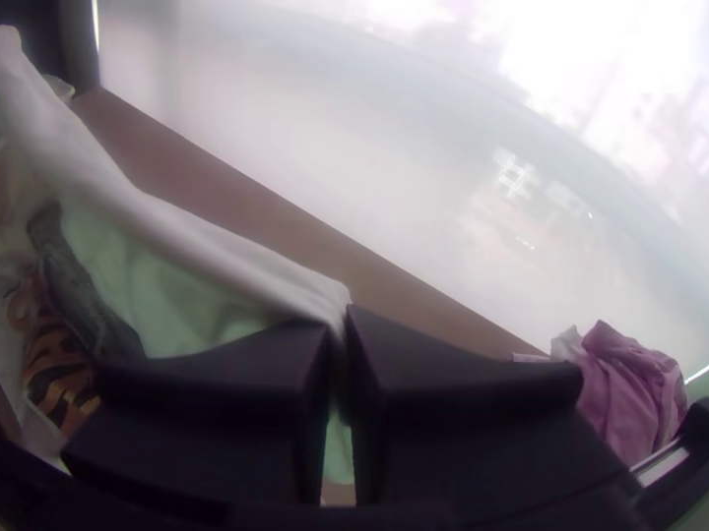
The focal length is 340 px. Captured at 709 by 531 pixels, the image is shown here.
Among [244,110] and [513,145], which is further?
[244,110]

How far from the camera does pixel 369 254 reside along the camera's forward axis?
1.511 ft

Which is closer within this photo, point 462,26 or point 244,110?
point 462,26

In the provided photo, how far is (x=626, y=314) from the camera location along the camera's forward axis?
1.468 ft

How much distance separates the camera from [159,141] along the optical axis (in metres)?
0.494

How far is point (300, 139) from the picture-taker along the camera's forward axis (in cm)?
55.7

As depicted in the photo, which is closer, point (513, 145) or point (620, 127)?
point (620, 127)

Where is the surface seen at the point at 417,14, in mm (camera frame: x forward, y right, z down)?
(341, 85, -319)

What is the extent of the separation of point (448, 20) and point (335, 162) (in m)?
0.301

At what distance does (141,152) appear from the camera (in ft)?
1.538

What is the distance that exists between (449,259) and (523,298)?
14.2cm

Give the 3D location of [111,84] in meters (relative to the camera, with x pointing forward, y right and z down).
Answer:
(0.677, -0.699, -0.498)

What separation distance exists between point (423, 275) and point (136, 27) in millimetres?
849

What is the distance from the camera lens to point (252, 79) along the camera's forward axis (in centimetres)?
52.3

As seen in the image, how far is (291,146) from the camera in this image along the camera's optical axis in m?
0.572

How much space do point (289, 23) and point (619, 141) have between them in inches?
20.31

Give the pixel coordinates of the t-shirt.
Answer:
(164, 236)

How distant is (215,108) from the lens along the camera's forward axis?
0.602m
